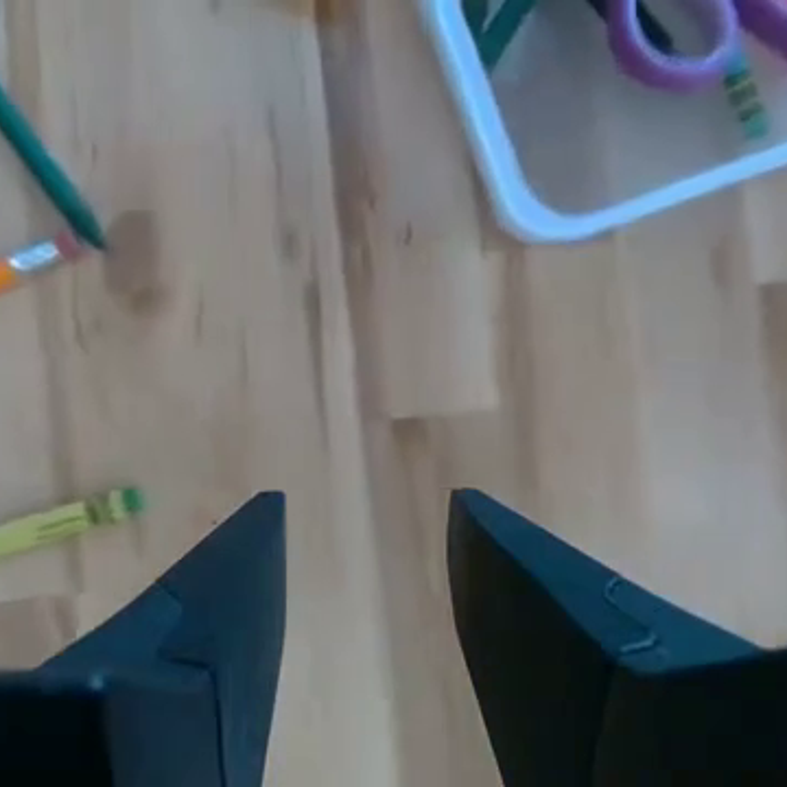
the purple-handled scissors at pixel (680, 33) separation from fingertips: 21 centimetres
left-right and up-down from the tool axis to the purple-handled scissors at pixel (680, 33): 11 centimetres to the right and 9 centimetres up
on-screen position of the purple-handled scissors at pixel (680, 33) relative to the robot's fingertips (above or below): above
